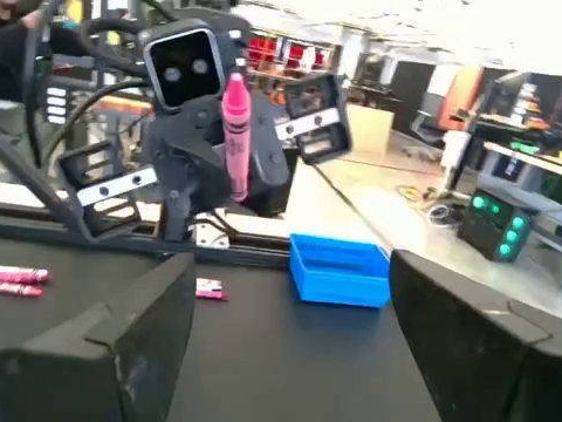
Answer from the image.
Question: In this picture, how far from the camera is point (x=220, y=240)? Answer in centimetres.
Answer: Roughly 60.4 centimetres.

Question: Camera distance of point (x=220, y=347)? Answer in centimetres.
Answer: Its depth is about 42.3 centimetres.

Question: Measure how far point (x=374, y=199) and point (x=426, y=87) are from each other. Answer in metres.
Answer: The distance is about 1.669 metres.

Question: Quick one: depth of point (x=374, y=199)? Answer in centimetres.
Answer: Approximately 379.5 centimetres.

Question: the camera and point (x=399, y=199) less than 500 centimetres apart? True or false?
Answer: True

